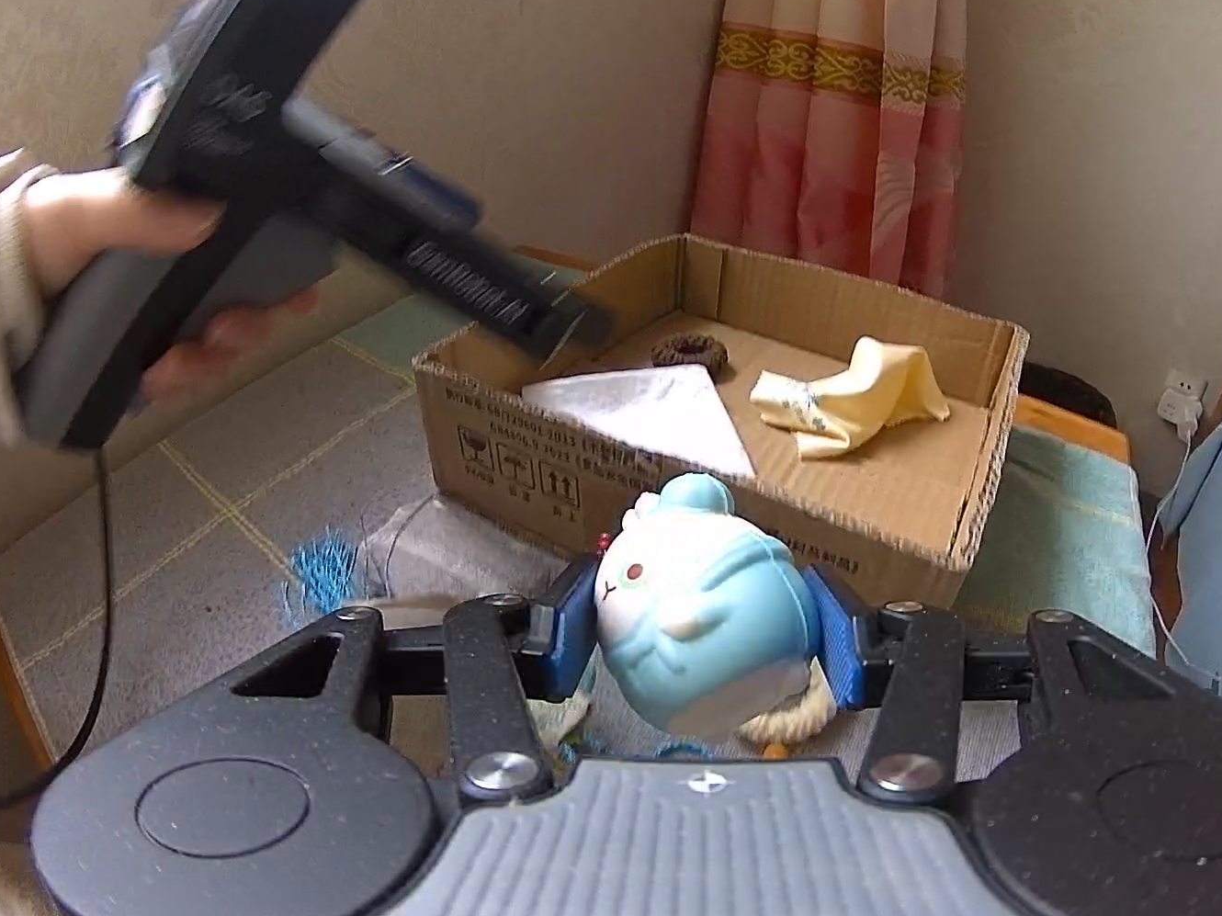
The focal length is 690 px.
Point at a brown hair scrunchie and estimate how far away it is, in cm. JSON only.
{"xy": [689, 347], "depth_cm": 43.6}
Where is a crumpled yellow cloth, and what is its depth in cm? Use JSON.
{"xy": [848, 400], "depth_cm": 37.1}
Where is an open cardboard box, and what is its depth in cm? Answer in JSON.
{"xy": [510, 446], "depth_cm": 29.0}
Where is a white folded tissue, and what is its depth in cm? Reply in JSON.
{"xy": [652, 410], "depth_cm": 37.2}
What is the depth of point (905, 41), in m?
0.762
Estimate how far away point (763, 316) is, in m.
0.486
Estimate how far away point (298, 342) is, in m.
0.448
